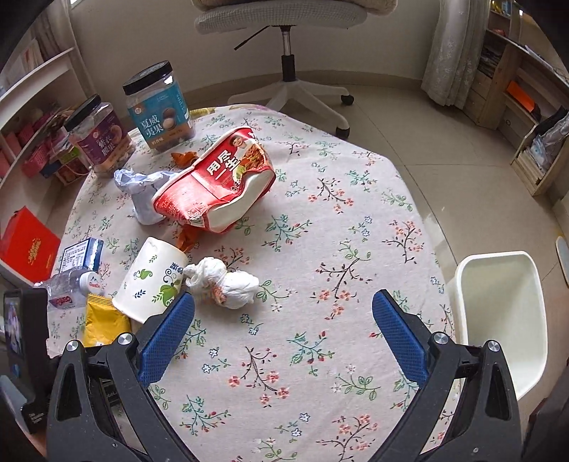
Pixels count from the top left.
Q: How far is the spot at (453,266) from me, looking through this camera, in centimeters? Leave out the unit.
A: 46.4
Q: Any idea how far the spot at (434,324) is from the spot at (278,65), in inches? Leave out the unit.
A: 50.4
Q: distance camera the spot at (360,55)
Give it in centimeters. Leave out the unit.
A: 89.6
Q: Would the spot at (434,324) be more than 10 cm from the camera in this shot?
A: Yes.
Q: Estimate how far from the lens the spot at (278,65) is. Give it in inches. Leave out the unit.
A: 37.1
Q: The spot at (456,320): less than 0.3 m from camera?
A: Yes.
